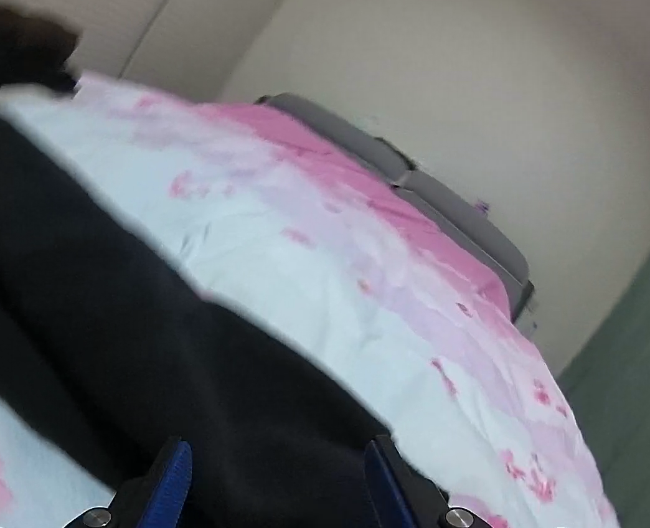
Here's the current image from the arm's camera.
Question: Which is nearer to us in this shot, the spot at pixel column 111, row 136 or the spot at pixel column 454, row 182?
Answer: The spot at pixel column 111, row 136

Question: closer to camera: the spot at pixel column 208, row 527 or the spot at pixel column 144, row 25?
Answer: The spot at pixel column 208, row 527

Question: What is the direct line distance between the spot at pixel column 454, row 182 and the spot at pixel column 223, row 25 in cm?
Answer: About 170.2 cm

Question: Camera distance of the spot at pixel column 430, row 268 in cm?
Answer: About 107.9 cm

Question: For this image, determine the depth of the spot at pixel column 443, row 281. Give it in cm.
Answer: About 106.0 cm

Question: What's the distance between the spot at pixel column 208, row 527 and the spot at pixel column 430, row 268 in cm?
Answer: About 102.6 cm

Question: what is distance of the spot at pixel column 223, row 25 to the camera
Give it in cm.
Answer: About 199.9 cm

